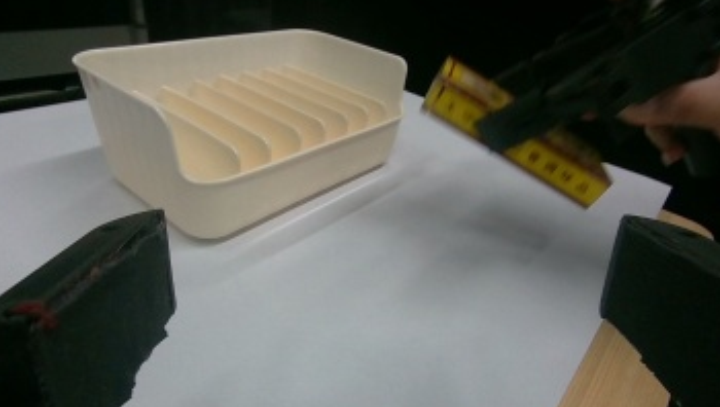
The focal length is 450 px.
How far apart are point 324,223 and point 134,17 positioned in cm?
168.9

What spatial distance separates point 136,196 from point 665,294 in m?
0.329

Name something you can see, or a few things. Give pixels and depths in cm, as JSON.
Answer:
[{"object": "box", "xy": [556, 171], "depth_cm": 27.4}]

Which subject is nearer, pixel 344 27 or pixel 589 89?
pixel 589 89

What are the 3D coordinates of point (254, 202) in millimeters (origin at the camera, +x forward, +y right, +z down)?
(296, -71, -1)

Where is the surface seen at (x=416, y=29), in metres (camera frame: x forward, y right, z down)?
(1.323, 0.164, -0.509)

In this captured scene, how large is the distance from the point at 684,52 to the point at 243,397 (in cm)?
26.9

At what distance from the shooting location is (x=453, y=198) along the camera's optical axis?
1.284 ft

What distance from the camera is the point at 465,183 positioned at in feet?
1.370

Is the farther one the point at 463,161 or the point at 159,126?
the point at 463,161

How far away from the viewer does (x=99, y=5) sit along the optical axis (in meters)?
1.663

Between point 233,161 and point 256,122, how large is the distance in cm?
5.8

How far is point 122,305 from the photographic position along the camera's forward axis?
2.69 inches

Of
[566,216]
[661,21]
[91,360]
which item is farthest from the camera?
[566,216]

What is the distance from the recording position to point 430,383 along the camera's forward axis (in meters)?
0.224

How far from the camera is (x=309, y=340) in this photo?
23.6 centimetres

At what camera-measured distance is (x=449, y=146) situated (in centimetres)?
48.8

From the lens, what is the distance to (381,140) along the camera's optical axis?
38.7cm
